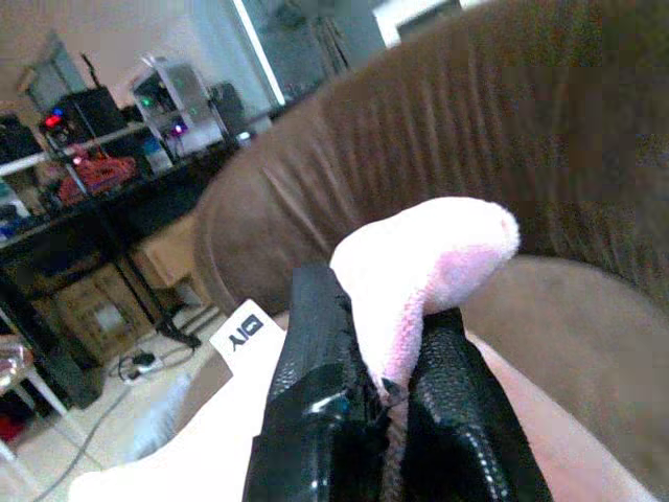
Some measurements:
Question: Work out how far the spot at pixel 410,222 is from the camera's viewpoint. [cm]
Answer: 6.8 cm

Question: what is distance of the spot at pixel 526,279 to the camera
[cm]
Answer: 53.9 cm

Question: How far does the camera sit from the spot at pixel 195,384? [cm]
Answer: 66.6 cm

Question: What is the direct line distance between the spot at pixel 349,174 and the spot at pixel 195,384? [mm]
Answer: 427 mm

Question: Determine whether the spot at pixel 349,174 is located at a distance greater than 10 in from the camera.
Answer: yes

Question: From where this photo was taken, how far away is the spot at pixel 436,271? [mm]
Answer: 63 mm

